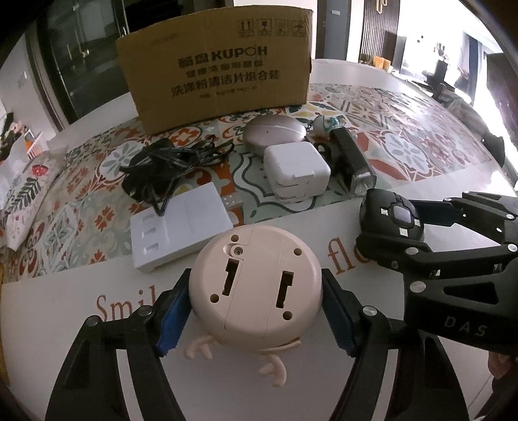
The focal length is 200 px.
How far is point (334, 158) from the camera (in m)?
0.154
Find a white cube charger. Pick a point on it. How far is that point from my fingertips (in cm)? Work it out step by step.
Where the fingertips would meet: at (256, 272), depth ≈ 13.1 cm
White cube charger: at (297, 173), depth ≈ 13.4 cm
Ahead = object depth − fingertip depth = 13.4 − 13.1 = 0.3 cm
Right of the fingertips ≈ 2.9 cm
Down from the fingertips ≈ -6.8 cm
Distance = √(ahead² + right² + down²) = √(0.3² + 2.9² + (-6.8)²) = 7.4 cm
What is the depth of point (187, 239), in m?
0.124
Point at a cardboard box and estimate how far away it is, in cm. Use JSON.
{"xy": [204, 64], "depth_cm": 16.3}
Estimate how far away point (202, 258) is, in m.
0.097
